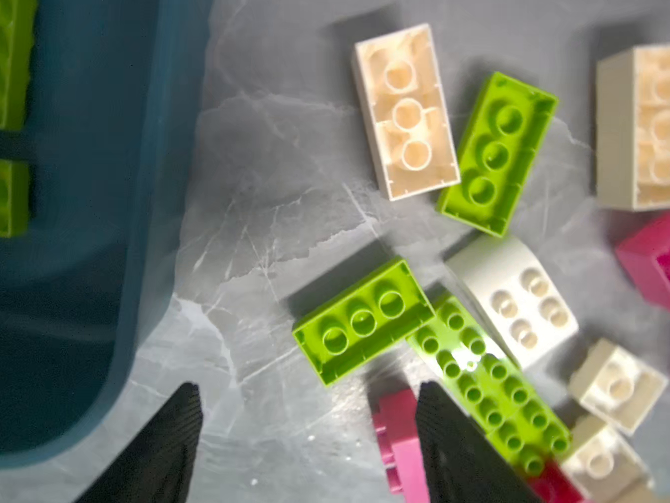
1. Which sideways error, left or right from the camera's view, does the gripper have when the long green brick at (529, 435) is the reference?
Left.
2. Suppose the green lego at (512, 113) is pushed on its right side, camera view. Does it slide toward the small green brick at (373, 315)?
Yes.
3. Which side of the long green brick at (529, 435), right or left from the camera's view, can a gripper come in from sideways with no risk of bumping the small green brick at (373, 315)?
Right.
4. In the camera's view, shifting the gripper which way, right or left, would widen the sideways gap to the green lego at (512, 113)?
Left.
